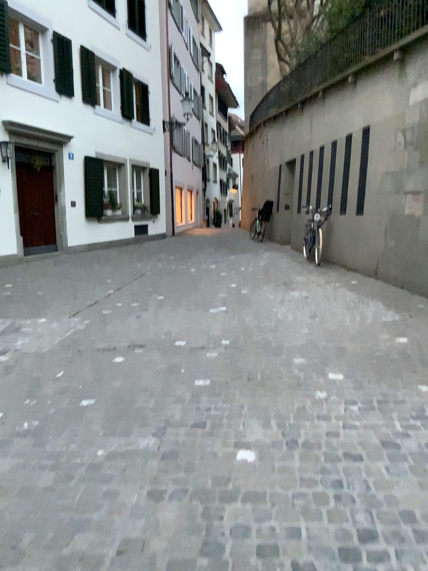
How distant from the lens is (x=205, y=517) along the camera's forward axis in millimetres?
1973

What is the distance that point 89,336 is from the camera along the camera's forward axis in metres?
4.90

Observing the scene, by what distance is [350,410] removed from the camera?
9.71 ft

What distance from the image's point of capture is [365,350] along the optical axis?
4133 mm

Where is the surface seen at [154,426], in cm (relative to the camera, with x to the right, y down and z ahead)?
(-35, 88, 283)

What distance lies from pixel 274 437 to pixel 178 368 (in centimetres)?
138

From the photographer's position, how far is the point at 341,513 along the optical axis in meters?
1.97

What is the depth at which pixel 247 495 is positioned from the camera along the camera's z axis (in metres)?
2.12

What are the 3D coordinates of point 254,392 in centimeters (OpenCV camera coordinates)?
(29, 79, 329)

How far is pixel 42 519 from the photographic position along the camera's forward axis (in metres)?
2.00

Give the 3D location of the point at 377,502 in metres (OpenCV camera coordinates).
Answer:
(0.70, 0.96, 2.04)

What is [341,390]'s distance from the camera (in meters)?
3.28

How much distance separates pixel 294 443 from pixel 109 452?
1.00m

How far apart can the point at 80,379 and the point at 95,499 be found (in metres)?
1.68

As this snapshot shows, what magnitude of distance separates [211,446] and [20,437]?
1.15 m

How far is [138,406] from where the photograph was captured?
3.13 metres
